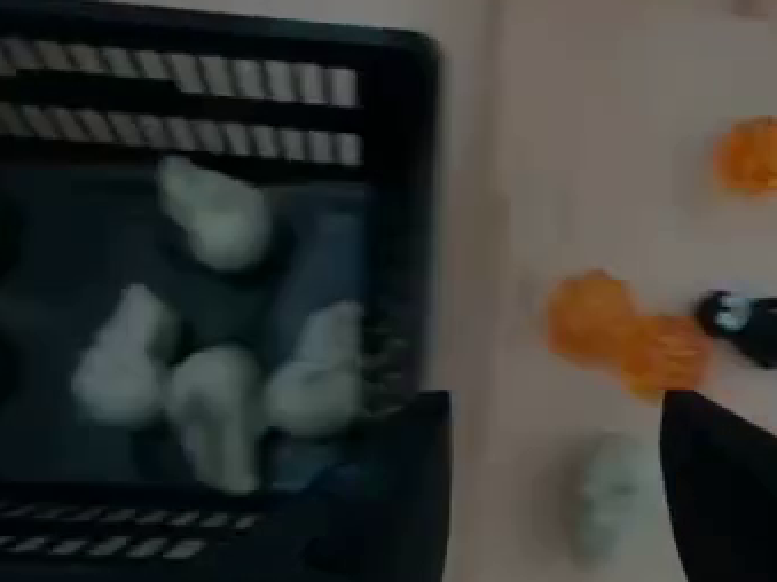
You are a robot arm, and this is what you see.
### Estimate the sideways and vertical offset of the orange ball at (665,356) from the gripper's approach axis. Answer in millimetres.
Right 37 millimetres; down 28 millimetres.

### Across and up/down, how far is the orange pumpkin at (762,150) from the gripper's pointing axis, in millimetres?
Right 67 millimetres; up 20 millimetres.

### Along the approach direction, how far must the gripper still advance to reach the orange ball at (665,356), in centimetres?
8.0 centimetres.

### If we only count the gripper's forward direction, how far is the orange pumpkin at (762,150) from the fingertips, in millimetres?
112 millimetres.

